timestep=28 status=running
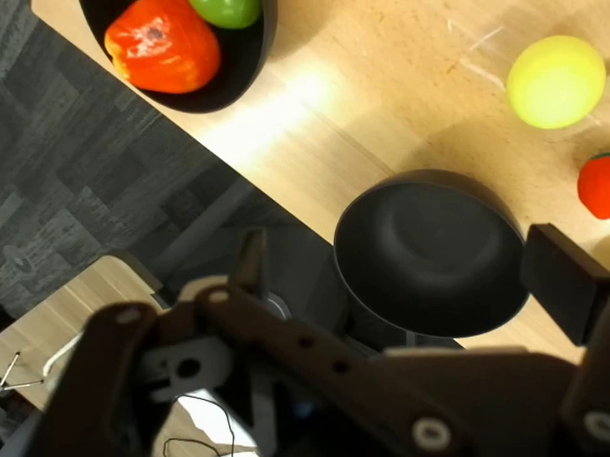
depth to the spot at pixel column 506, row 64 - 13 inches
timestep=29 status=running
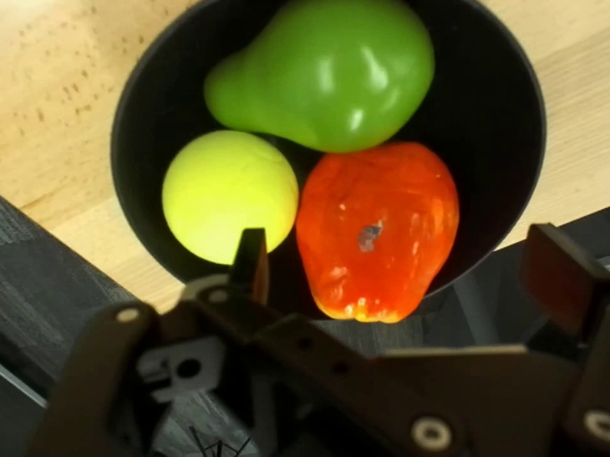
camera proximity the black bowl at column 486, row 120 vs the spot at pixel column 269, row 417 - the spot at pixel column 269, row 417
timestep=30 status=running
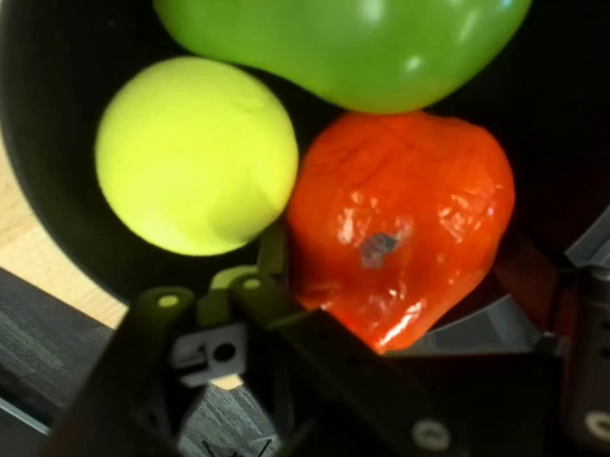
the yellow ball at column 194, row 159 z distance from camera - 5 inches
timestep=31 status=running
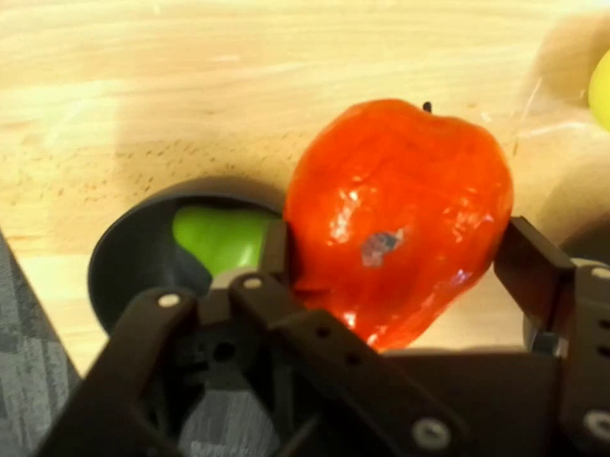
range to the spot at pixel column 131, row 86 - 12 inches
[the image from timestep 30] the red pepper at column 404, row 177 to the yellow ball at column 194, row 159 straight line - 2 inches
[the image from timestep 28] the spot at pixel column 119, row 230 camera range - 81 inches
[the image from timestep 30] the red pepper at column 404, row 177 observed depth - 5 inches
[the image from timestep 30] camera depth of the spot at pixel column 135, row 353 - 4 inches
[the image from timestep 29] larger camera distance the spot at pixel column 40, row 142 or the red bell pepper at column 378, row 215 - the spot at pixel column 40, row 142
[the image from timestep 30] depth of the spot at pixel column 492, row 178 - 5 inches
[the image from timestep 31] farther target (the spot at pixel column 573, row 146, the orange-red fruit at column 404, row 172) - the spot at pixel column 573, row 146
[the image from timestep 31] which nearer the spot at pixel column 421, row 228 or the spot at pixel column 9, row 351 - the spot at pixel column 421, row 228
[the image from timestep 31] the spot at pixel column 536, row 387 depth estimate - 3 inches
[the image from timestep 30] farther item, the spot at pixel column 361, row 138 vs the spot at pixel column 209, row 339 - the spot at pixel column 361, row 138
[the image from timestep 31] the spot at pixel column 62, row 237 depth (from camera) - 14 inches
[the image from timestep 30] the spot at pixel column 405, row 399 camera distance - 3 inches
